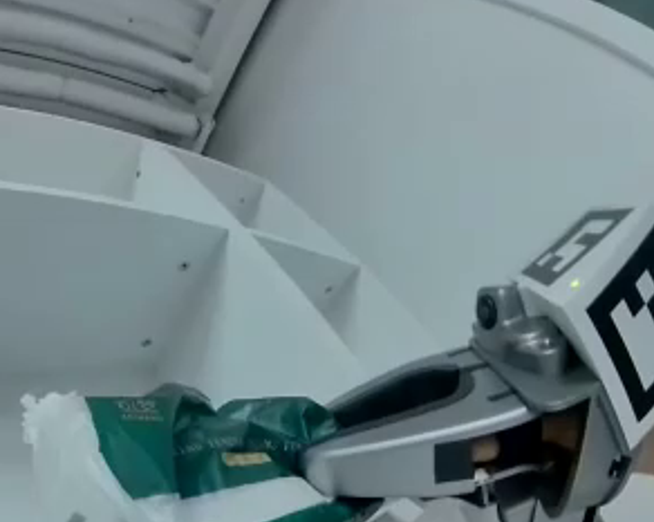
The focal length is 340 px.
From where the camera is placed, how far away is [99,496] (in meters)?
0.07

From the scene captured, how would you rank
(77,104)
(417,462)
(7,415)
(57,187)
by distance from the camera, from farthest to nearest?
(77,104)
(57,187)
(7,415)
(417,462)

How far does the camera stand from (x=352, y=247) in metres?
1.03

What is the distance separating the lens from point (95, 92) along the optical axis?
87.5 centimetres

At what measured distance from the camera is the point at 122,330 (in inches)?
13.59

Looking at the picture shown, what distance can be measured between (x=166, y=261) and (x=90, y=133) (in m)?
0.31

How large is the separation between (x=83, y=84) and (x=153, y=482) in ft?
3.86

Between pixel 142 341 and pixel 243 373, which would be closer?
pixel 243 373

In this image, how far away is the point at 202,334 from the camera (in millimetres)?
381

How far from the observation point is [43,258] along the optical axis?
23.5 centimetres

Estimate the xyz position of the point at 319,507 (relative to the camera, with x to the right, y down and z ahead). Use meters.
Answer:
(0.005, 0.101, 0.124)

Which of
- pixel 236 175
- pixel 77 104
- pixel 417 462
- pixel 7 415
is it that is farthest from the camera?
pixel 77 104

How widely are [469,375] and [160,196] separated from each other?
471 millimetres

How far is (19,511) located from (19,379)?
6.43 inches

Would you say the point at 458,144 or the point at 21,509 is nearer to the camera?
the point at 21,509

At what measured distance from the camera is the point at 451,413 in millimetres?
142

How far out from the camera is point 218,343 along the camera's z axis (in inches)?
14.36

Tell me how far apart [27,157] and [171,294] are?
338mm

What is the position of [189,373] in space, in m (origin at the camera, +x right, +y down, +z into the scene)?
(-0.166, 0.137, 0.385)

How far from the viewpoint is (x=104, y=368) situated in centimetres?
35.6

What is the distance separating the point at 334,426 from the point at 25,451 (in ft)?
1.04

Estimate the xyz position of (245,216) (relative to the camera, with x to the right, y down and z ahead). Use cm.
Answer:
(-17.2, -10.2, 76.0)

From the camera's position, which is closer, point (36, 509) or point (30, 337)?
point (36, 509)
